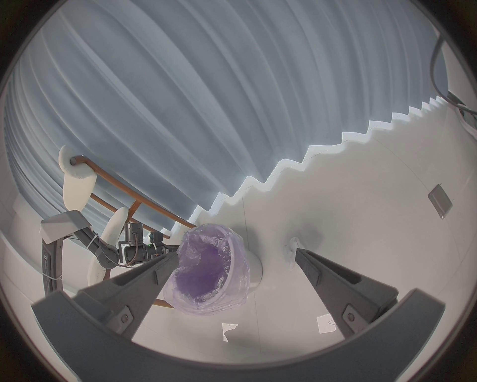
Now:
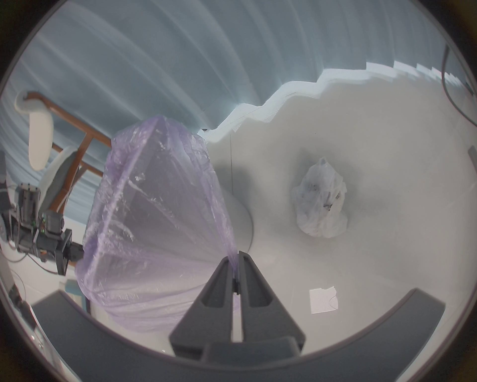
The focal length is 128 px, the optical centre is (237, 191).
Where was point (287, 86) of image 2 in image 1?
[281, 162]
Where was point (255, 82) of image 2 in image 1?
[260, 168]
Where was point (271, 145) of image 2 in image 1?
[271, 214]
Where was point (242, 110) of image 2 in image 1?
[250, 181]
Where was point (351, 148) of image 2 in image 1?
[317, 219]
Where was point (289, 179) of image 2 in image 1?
[281, 238]
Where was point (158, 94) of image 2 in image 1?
[189, 169]
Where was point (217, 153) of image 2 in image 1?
[234, 214]
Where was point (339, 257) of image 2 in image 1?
[307, 280]
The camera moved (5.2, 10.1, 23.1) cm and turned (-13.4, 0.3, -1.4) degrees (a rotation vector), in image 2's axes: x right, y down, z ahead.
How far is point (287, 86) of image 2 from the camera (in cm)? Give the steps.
In image 1: (281, 162)
Lens distortion: too large to triangulate
Depth ≈ 40.1 cm
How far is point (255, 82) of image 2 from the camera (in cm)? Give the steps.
In image 1: (260, 168)
Lens distortion: too large to triangulate
Depth ≈ 32.6 cm
